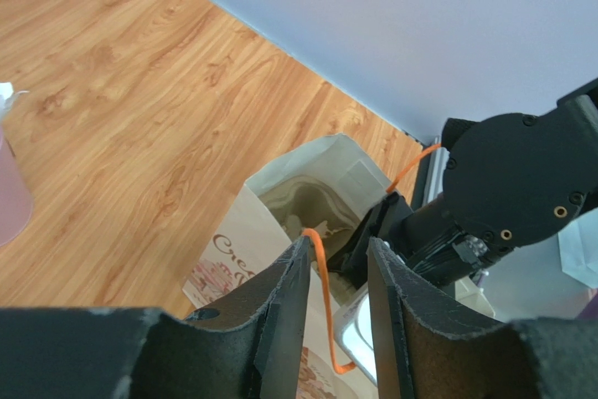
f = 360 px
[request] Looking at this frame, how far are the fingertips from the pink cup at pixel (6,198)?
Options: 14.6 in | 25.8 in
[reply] 14.6 in
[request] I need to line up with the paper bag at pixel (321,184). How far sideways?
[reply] 0.7 in left
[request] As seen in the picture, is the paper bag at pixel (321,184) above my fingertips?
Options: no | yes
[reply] yes
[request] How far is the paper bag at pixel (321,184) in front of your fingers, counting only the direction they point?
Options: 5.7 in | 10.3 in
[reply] 5.7 in
